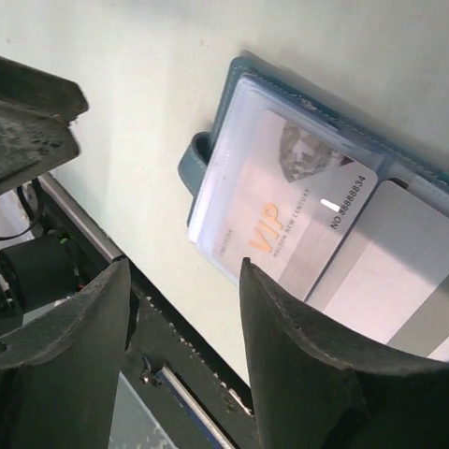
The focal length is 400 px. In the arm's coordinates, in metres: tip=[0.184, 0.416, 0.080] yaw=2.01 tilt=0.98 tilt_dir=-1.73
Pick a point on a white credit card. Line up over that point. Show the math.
White credit card: at (304, 187)
Going straight down, the gripper lands at: (279, 231)
Offset right in the picture ≈ 0.010 m
Offset up in the picture ≈ 0.023 m
Picture right, in the arm's axes = (cos(yaw), sin(yaw)) = (cos(2.01), sin(2.01)) = (-0.425, 0.905)
Picture up, in the arm's axes = (-sin(yaw), cos(yaw)) = (-0.905, -0.425)
Move = offset right × picture right + offset up × picture up = 0.010 × (-0.425, 0.905) + 0.023 × (-0.905, -0.425) = (-0.025, -0.001) m
New position = tip + move = (0.184, 0.416) + (-0.025, -0.001) = (0.159, 0.415) m
Length of the move = √((-0.025)² + (-0.001)²) = 0.025 m
Already lined up (within 0.02 m)? 0.025 ≥ 0.02, so no
